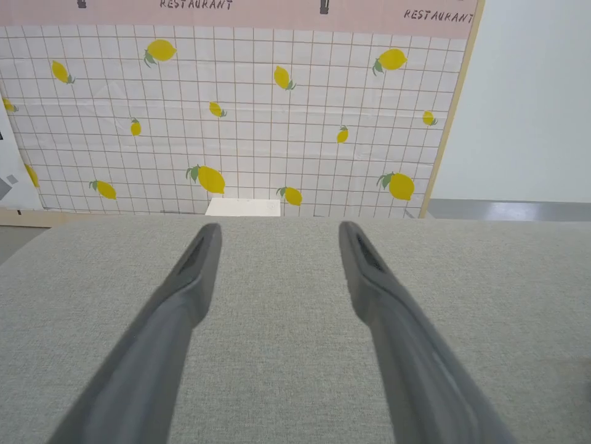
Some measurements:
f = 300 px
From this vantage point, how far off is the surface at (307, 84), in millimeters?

789 millimeters.

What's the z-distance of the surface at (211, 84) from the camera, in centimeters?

Roughly 77.0 centimeters.

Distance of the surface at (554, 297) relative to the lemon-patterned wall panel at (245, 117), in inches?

Around 29.1 inches.

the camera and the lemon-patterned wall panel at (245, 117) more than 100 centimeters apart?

No

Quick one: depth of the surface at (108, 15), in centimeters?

Maybe 66.8 centimeters.

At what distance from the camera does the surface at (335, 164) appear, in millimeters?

The camera is 913 millimeters from the surface at (335, 164).

